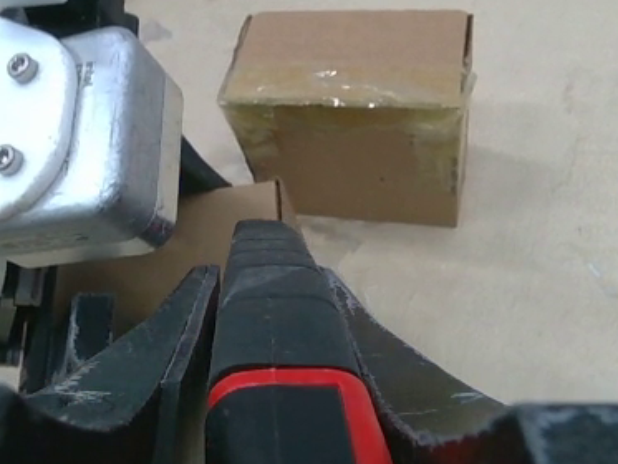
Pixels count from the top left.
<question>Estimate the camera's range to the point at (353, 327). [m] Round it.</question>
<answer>Its depth is about 0.11 m.</answer>
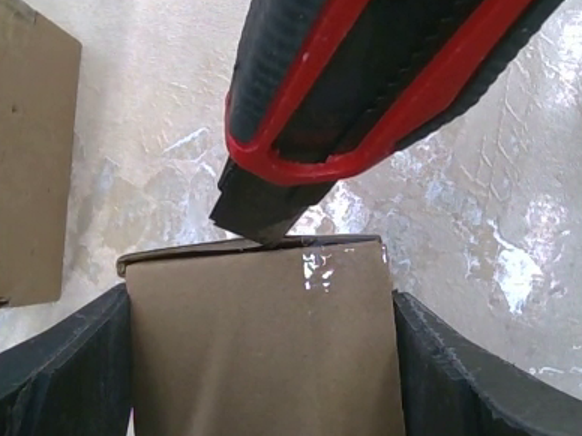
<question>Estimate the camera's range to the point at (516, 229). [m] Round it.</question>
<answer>Its depth is about 0.22 m.</answer>
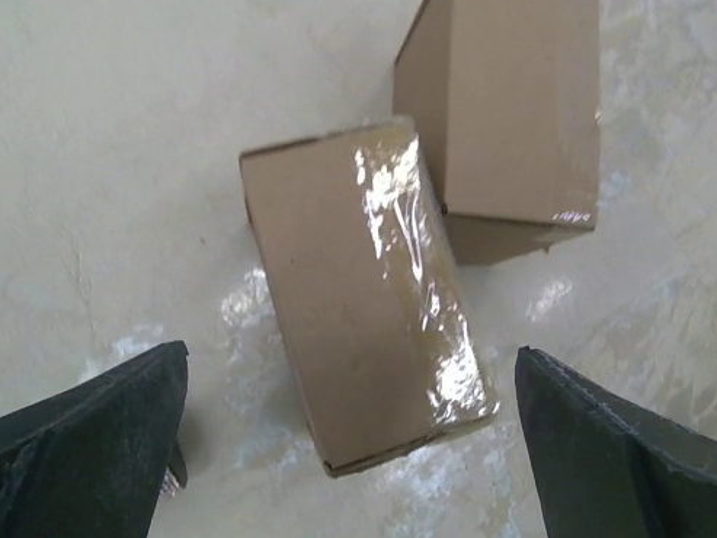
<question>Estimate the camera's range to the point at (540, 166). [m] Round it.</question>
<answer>Its depth is about 0.21 m.</answer>
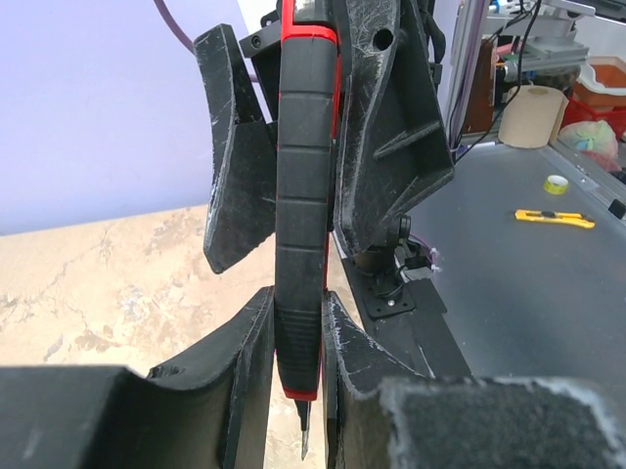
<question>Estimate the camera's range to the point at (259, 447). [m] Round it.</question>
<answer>Its depth is about 0.11 m.</answer>
